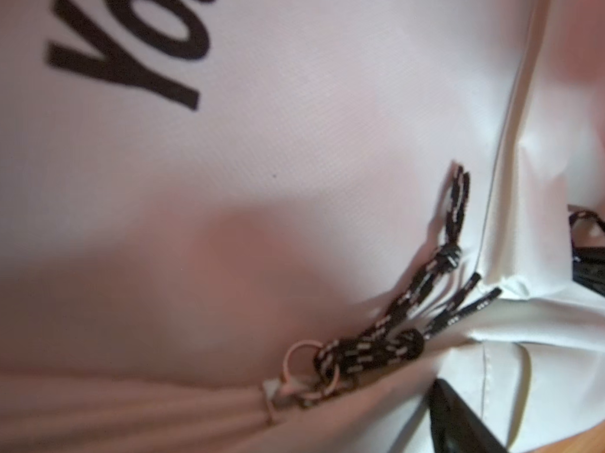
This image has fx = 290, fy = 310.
- the point at 333,390 distance from lens: 10.0 centimeters
- the point at 560,416 distance to camera: 13.5 centimeters
- the point at 338,50 distance to camera: 8.6 centimeters
- the point at 139,18 vs the point at 510,324 farther: the point at 510,324
- camera range to the point at 561,114: 11.1 centimeters
- lens-to-point at 95,135 distance: 7.4 centimeters
